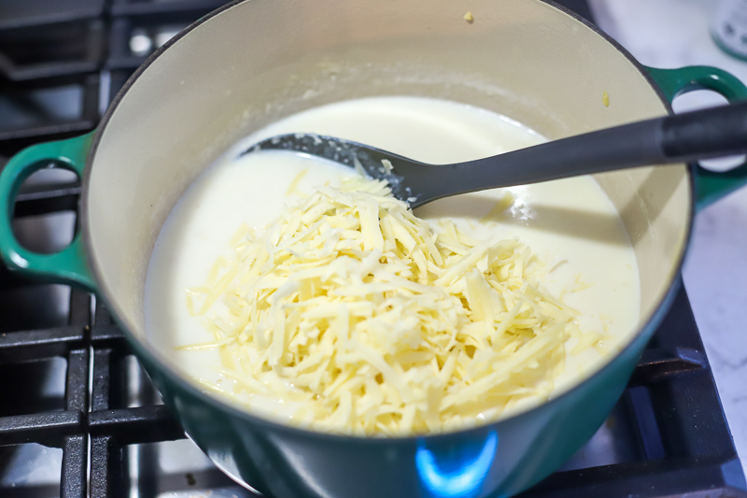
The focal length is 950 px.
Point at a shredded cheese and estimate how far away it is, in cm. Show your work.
Position in the image: (382, 318)
Edge pixels: (189, 295), (598, 340)
Span in the image = √((598 - 189)² + (340 - 295)²) = 411 px
Real span ≈ 14.9 cm
Distance = focal length × real span / span in the image = 950 × 14.9 / 411 = 34.4 cm
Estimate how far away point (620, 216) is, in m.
0.417
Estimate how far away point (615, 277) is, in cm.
39.3
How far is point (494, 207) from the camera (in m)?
0.413
